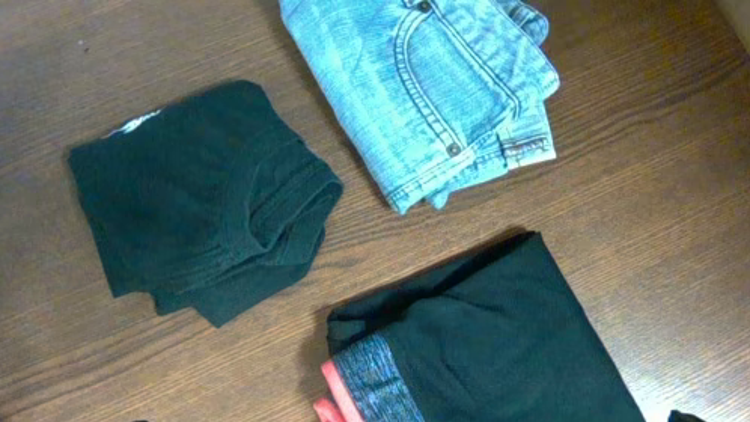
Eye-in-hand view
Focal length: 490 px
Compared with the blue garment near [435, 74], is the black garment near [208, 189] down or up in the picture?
down
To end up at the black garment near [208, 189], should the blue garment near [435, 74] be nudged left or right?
left
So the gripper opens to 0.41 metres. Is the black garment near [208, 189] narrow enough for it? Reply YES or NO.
YES
